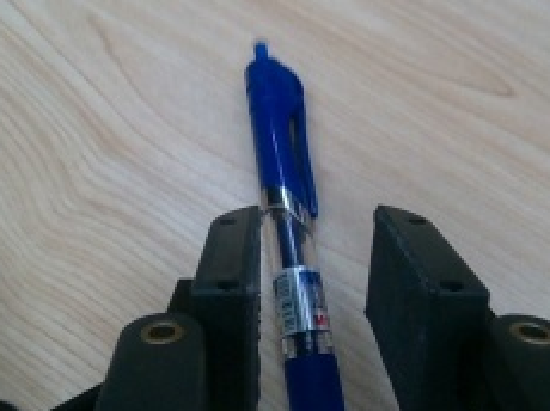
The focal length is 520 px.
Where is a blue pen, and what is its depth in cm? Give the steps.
Pixel: (312, 390)
Edge pixels: (274, 284), (319, 277)
Apparent size = sqrt((319 - 274)**2 + (284 - 277)**2) = 46 px
Physical size ~ 1.0 cm
Depth = focal length * physical size / apparent size = 520 * 1.0 / 46 = 11.3 cm
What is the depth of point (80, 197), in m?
0.141
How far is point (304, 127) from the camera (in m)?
0.143
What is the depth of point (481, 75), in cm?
16.0
